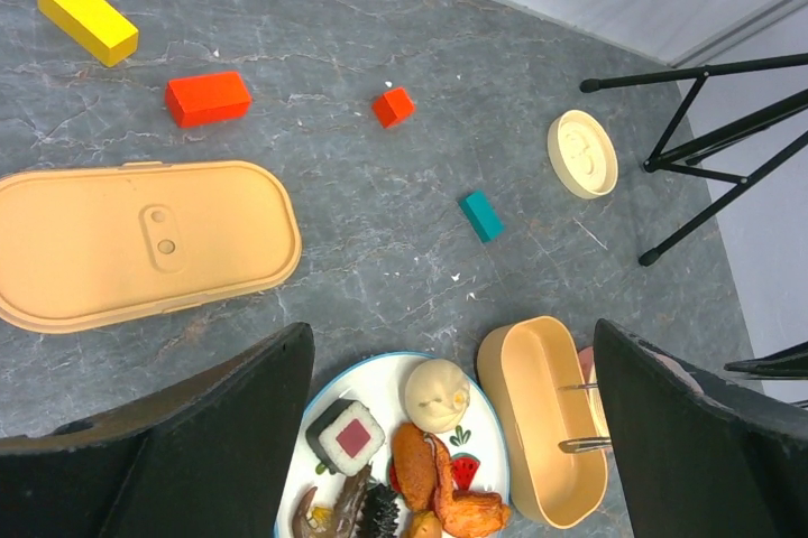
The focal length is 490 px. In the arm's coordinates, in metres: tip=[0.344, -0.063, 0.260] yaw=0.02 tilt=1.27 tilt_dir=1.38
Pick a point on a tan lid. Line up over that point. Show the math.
Tan lid: pixel (111, 246)
Spot straight below the gripper: (259, 390)
Gap right in the picture ≈ -0.104 m
Gap up in the picture ≈ 0.084 m
Picture right, in the arm's axes = (cos(yaw), sin(yaw)) = (cos(0.02), sin(0.02)) = (1.000, 0.020)
Picture up, in the arm's axes = (-sin(yaw), cos(yaw)) = (-0.020, 1.000)
Move = gap right × picture right + gap up × picture up = -0.104 × (1.000, 0.020) + 0.084 × (-0.020, 1.000) = (-0.106, 0.082) m
Target = tip + move = (0.344, -0.063) + (-0.106, 0.082) = (0.238, 0.019) m
Length of the move = √((-0.106)² + 0.082²) = 0.134 m
Lined up already (within 0.02 m)? 0.134 ≥ 0.02, so no
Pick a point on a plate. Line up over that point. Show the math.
Plate: pixel (368, 383)
Spot straight below the gripper: (259, 390)
Gap right in the picture ≈ 0.079 m
Gap up in the picture ≈ 0.008 m
Picture right, in the arm's axes = (cos(yaw), sin(yaw)) = (cos(0.02), sin(0.02)) = (1.000, 0.020)
Picture up, in the arm's axes = (-sin(yaw), cos(yaw)) = (-0.020, 1.000)
Move = gap right × picture right + gap up × picture up = 0.079 × (1.000, 0.020) + 0.008 × (-0.020, 1.000) = (0.079, 0.010) m
Target = tip + move = (0.344, -0.063) + (0.079, 0.010) = (0.423, -0.053) m
Length of the move = √(0.079² + 0.010²) = 0.080 m
Lined up already (within 0.02 m)? 0.080 ≥ 0.02, so no
